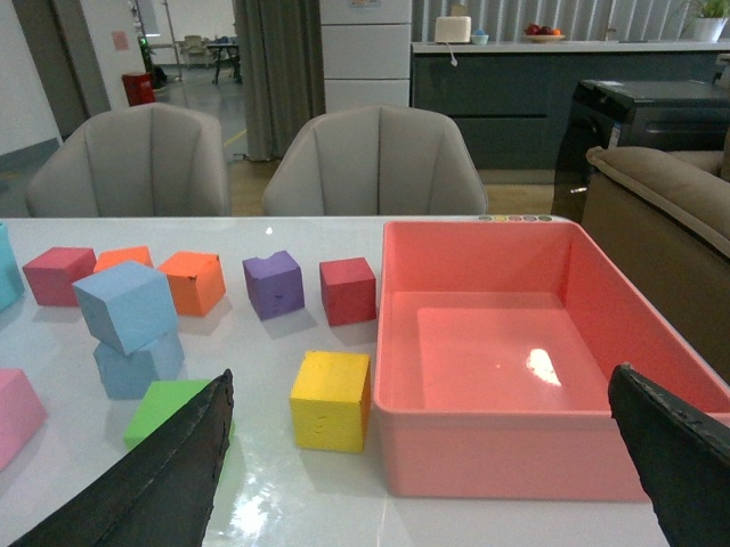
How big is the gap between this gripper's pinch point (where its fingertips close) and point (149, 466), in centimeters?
5.2

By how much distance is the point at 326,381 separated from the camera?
1.267 feet

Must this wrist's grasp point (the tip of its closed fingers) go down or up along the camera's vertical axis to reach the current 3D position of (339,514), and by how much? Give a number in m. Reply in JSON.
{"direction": "down", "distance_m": 0.162}

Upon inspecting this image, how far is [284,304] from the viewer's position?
583 mm

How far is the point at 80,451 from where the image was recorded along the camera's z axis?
1.337 feet

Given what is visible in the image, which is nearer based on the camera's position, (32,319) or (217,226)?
(32,319)

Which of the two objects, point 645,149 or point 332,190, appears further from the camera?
point 645,149

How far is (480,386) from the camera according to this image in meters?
0.467

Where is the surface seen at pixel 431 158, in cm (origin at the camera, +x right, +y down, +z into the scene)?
(14.8, -27.0, 102.0)

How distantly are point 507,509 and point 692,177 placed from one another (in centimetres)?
125.5

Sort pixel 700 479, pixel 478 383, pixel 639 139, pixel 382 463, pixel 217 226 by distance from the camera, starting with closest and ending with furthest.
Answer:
pixel 700 479 < pixel 382 463 < pixel 478 383 < pixel 217 226 < pixel 639 139

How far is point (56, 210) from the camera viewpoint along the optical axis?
102.6cm

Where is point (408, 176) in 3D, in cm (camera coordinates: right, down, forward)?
(9.8, -23.6, 104.0)

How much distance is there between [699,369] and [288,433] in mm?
342

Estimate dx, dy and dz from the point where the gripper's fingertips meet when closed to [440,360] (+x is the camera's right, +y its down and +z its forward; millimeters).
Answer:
(75, 68, 403)

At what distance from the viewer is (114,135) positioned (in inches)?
41.77

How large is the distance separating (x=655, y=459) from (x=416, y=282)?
538 mm

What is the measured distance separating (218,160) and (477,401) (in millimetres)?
824

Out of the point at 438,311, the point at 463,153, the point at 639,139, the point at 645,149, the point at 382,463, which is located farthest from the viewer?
the point at 639,139

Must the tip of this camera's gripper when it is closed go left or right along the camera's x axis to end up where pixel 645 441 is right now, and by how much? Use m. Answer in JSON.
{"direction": "right", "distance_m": 0.046}

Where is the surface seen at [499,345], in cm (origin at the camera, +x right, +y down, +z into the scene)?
(15.4, 7.7, 52.4)

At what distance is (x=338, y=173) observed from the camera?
3.459 feet

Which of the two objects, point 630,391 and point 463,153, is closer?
point 630,391

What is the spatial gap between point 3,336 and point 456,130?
906 millimetres

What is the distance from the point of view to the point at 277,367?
19.84 inches

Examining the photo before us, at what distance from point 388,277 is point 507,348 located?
158mm

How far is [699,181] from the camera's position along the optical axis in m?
1.188
